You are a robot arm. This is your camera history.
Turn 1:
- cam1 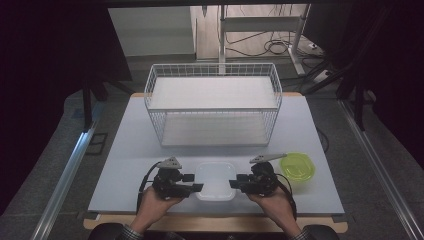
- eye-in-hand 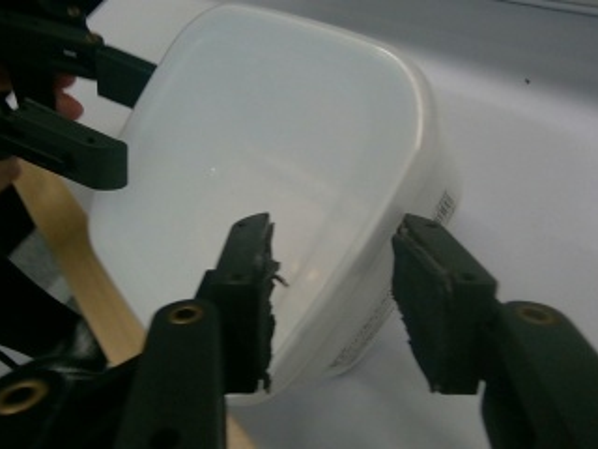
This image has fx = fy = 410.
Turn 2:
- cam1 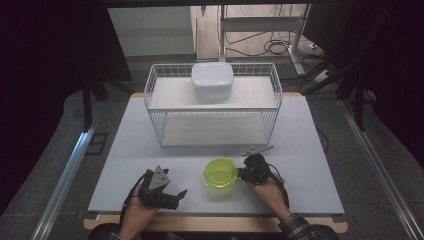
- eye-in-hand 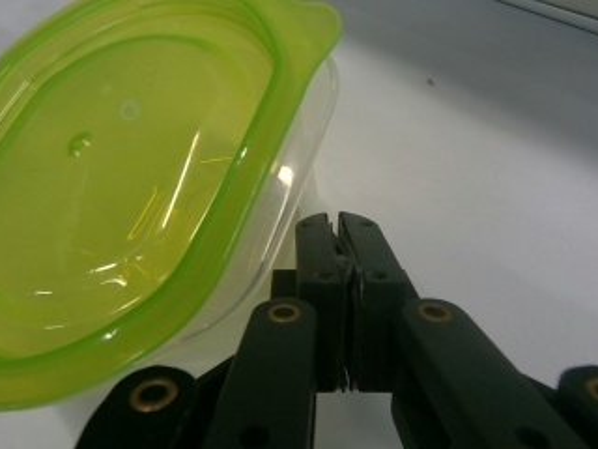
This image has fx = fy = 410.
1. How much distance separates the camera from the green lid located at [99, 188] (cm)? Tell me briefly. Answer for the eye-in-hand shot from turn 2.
Estimated at 17 cm.
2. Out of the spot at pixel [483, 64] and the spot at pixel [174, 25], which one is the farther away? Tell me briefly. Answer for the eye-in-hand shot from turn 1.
The spot at pixel [174, 25].
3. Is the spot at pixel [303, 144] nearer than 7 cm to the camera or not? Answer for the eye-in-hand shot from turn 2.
nope
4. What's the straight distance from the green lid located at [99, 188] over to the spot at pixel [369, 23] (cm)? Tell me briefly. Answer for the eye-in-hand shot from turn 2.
About 13 cm apart.
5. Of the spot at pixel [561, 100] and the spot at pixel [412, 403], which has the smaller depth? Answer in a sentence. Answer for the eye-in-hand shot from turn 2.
The spot at pixel [412, 403] sits closer.
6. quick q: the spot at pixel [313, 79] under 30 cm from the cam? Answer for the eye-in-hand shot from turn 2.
yep
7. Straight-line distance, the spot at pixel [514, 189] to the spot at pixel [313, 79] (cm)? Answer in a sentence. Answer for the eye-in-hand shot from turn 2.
The distance is about 9 cm.
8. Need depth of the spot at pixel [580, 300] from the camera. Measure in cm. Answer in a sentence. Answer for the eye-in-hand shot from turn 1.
That's 14 cm.
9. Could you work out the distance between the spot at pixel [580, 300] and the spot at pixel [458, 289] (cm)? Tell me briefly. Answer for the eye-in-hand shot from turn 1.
Looks like 10 cm.
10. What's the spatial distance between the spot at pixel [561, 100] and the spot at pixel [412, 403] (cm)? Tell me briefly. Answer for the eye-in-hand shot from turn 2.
~11 cm
